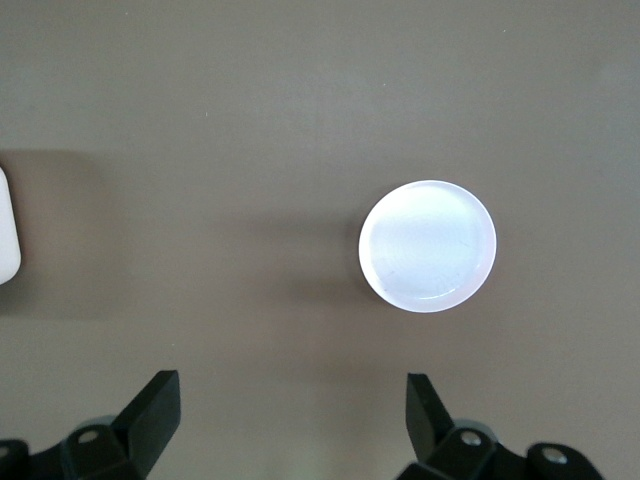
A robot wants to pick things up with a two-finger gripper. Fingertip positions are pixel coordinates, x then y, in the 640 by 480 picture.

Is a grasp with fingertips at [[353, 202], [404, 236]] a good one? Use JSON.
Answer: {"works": false, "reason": "slips"}

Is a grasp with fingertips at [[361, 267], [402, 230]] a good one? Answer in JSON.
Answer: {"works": false, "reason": "finger_hits_object"}

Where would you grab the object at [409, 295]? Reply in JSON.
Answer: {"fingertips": [[364, 208], [410, 247]]}

